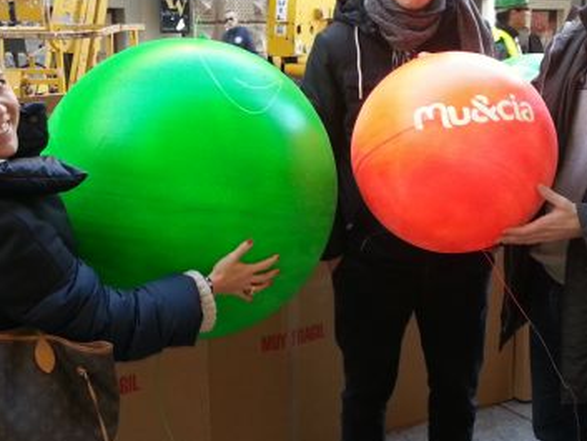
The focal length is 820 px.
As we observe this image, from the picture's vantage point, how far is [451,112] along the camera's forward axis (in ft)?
5.81

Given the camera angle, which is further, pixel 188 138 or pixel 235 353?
pixel 235 353

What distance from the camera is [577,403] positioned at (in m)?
2.12

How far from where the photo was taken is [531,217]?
6.26 feet

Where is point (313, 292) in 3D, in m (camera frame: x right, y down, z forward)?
(0.07, 0.27, 3.08)

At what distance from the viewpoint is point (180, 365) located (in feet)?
8.81

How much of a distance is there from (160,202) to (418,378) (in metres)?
2.07

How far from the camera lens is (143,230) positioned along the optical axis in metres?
1.73

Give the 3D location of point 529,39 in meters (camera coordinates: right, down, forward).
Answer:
(2.64, -2.03, 9.13)

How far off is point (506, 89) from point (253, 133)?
1.88ft

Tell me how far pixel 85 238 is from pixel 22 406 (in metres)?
0.39

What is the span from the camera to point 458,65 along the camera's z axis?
6.08ft

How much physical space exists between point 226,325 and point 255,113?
0.50 metres

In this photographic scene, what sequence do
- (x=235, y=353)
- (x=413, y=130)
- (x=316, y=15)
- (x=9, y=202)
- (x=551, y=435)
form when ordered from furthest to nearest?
(x=316, y=15), (x=235, y=353), (x=551, y=435), (x=413, y=130), (x=9, y=202)

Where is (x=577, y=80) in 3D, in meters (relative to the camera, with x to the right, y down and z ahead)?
(0.73, -0.36, 2.09)

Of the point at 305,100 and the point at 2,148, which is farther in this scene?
the point at 305,100

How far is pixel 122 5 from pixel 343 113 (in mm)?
12322

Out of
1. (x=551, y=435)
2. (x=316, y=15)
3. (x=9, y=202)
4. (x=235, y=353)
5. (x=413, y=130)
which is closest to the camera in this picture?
(x=9, y=202)

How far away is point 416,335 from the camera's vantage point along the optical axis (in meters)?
3.38

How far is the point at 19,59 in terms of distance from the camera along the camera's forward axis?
9.23 metres

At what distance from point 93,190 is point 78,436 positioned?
503 millimetres

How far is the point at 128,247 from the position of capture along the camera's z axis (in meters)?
1.75
